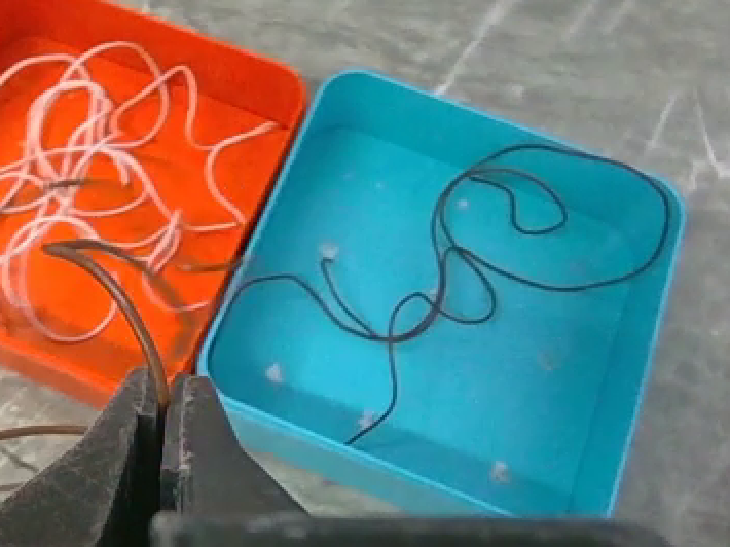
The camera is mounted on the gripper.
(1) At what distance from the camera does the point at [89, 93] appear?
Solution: about 47.9 cm
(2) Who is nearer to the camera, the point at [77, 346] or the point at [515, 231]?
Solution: the point at [77, 346]
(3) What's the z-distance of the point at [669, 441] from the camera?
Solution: about 46.6 cm
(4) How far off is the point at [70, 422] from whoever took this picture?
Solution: about 41.7 cm
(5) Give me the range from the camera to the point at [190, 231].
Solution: about 46.0 cm
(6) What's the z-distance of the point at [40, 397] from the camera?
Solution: about 41.8 cm
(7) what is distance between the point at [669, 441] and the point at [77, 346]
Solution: about 29.4 cm
